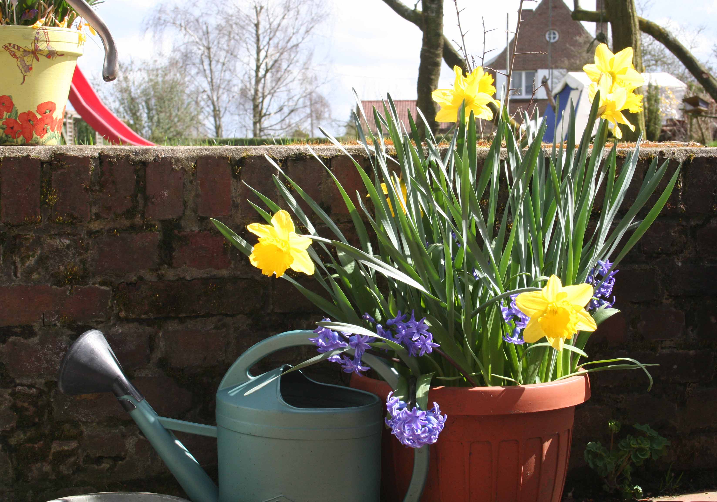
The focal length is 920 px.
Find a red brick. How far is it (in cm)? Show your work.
Position in the image: (188, 297)
Edges: (117, 302), (261, 294)
Apparent size = √((261 - 117)² + (302 - 294)²) = 144 px
Physical size ≈ 22.5 cm
Distance = focal length · physical size / apparent size = 920 · 22.5 / 144 = 143.8 cm
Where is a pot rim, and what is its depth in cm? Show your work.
Position in the image: (497, 396)
Edges: (350, 383), (589, 396)
Apparent size = √((589 - 350)² + (396 - 383)²) = 239 px
Physical size ≈ 30.7 cm
Distance = focal length · physical size / apparent size = 920 · 30.7 / 239 = 118.2 cm
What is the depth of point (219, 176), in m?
1.43
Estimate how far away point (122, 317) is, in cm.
141.3
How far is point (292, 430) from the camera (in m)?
1.20
